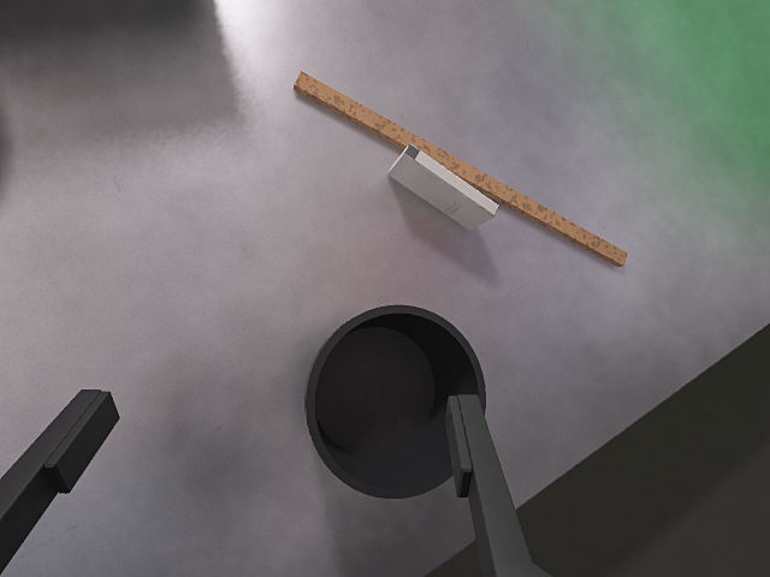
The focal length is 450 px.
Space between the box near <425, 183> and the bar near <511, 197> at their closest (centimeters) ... 1.0 cm
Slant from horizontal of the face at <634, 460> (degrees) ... 90 degrees
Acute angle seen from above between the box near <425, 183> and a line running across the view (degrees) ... 29 degrees
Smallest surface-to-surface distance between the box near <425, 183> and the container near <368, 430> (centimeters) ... 6.2 cm
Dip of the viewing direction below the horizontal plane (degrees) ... 72 degrees
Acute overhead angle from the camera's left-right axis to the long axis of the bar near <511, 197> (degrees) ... 23 degrees
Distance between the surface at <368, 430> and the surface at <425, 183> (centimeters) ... 12.0 cm
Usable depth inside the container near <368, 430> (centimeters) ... 3.6 cm
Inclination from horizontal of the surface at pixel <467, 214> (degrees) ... 90 degrees
